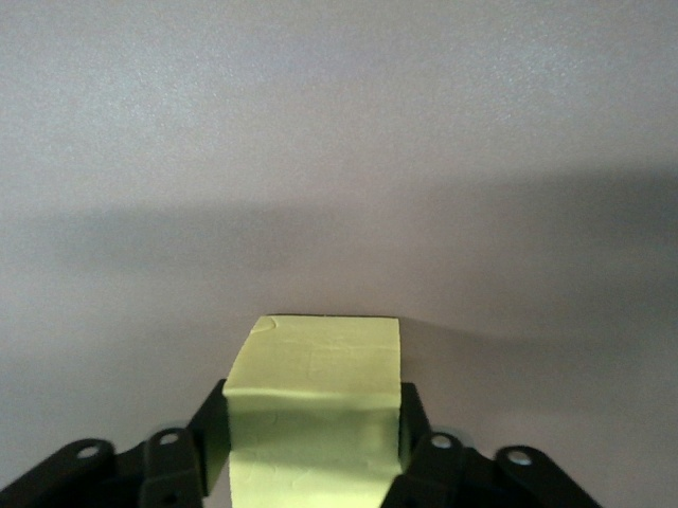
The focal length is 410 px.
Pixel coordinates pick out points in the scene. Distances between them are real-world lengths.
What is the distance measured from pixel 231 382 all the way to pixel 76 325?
0.387 feet

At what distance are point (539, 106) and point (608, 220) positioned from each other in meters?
0.055

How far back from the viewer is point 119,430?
0.729ft

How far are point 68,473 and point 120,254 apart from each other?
118 millimetres

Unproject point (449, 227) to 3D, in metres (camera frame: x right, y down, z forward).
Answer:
(0.045, -0.013, 0.174)

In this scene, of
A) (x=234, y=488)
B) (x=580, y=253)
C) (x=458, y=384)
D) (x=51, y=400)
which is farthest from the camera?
(x=51, y=400)

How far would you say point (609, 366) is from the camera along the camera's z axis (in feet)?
0.599

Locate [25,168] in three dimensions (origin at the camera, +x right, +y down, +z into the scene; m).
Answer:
(-0.145, -0.041, 0.187)

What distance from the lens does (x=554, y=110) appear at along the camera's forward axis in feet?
0.517

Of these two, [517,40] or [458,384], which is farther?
[458,384]

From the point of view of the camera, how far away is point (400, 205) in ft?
0.570

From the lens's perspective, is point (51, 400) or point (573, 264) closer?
point (573, 264)

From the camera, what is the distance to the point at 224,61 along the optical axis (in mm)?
165

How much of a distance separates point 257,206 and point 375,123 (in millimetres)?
62

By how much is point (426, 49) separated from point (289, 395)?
0.137m

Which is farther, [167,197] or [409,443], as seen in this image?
[167,197]

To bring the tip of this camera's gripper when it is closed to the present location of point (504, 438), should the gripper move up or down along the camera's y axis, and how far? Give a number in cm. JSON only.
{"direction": "down", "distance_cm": 2.5}

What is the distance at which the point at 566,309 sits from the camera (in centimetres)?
17.8

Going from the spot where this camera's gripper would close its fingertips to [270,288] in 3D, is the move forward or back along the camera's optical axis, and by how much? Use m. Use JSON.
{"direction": "forward", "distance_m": 0.026}

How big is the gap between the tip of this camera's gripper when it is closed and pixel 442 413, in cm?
6.9

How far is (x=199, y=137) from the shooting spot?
0.573 ft

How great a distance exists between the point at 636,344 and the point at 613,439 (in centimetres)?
4.9

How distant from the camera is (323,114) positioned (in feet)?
0.548

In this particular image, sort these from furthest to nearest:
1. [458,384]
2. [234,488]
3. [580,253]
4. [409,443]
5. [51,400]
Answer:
[51,400] → [458,384] → [580,253] → [234,488] → [409,443]

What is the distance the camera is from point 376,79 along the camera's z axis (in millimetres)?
161

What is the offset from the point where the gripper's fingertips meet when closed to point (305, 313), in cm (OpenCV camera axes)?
(-0.7, -3.6, 2.7)

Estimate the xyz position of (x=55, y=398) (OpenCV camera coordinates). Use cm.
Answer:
(-15.6, 7.6, 22.1)
